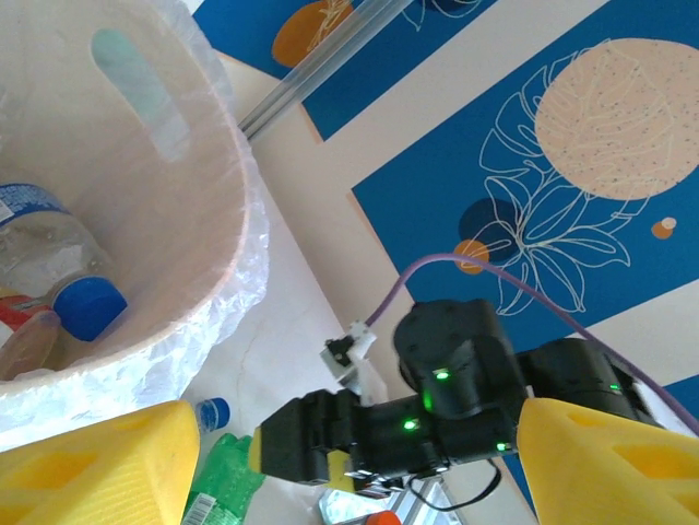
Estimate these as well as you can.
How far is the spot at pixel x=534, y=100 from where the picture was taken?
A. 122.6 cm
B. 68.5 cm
B
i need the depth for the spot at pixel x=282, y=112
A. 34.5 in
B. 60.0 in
A
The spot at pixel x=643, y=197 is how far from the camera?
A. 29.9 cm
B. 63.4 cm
B
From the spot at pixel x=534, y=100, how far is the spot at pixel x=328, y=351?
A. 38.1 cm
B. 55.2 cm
B
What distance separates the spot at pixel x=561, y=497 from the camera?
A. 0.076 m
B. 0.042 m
A
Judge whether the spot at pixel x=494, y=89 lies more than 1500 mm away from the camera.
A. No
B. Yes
A
